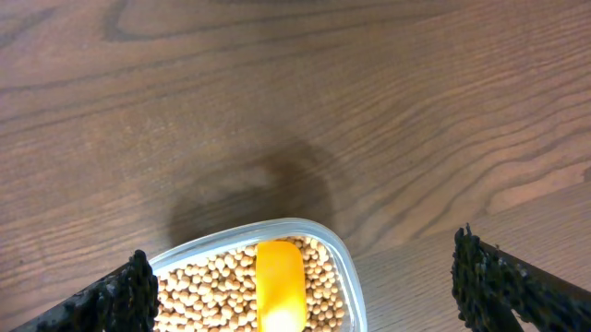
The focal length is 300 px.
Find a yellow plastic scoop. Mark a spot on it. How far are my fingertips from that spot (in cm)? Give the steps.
Where the fingertips would meet: pixel (292, 274), depth ≈ 9.5 cm
Yellow plastic scoop: pixel (279, 286), depth ≈ 18.7 cm
Forward = object depth - fingertip depth = 18.7 - 9.5 = 9.2 cm
Right of the fingertips ≈ -0.8 cm
Down from the fingertips ≈ 4.1 cm
Straight-line distance = √(forward² + right² + down²) = √(9.2² + (-0.8)² + 4.1²) = 10.1 cm
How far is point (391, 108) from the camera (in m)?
0.283
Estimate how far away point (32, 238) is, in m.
0.255
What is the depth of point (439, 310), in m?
0.294
